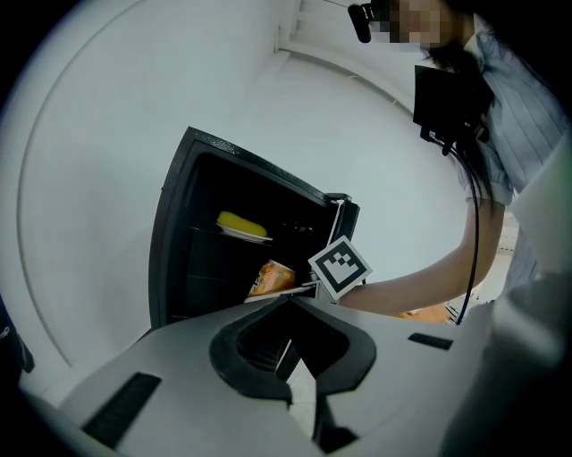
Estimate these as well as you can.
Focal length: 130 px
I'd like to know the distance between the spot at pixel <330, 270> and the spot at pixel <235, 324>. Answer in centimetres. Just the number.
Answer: 13.4
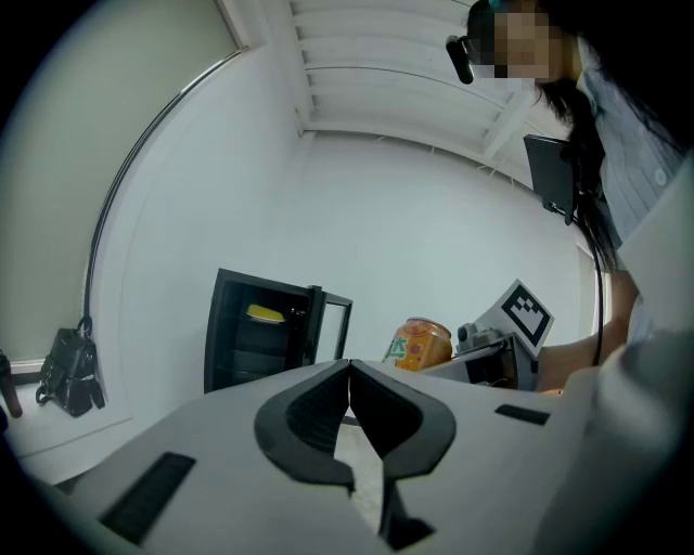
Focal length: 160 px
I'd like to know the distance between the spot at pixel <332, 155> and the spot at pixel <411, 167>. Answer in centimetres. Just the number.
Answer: 80.9
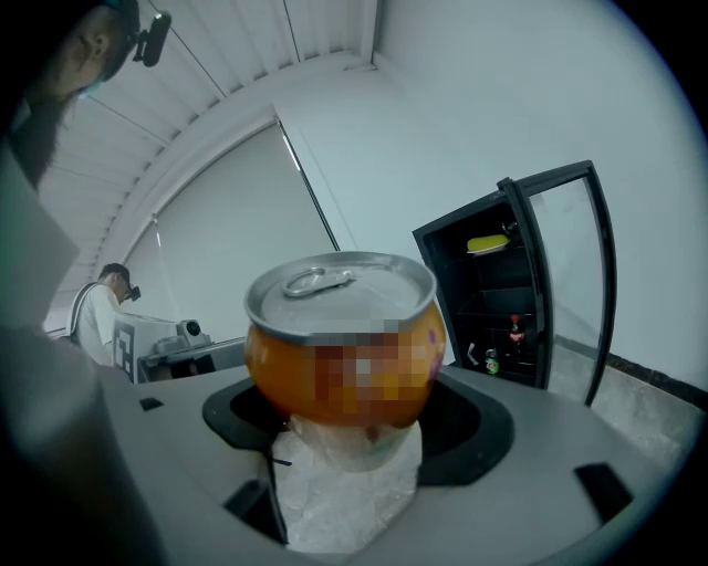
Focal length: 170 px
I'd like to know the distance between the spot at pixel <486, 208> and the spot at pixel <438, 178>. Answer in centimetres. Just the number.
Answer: 77.7
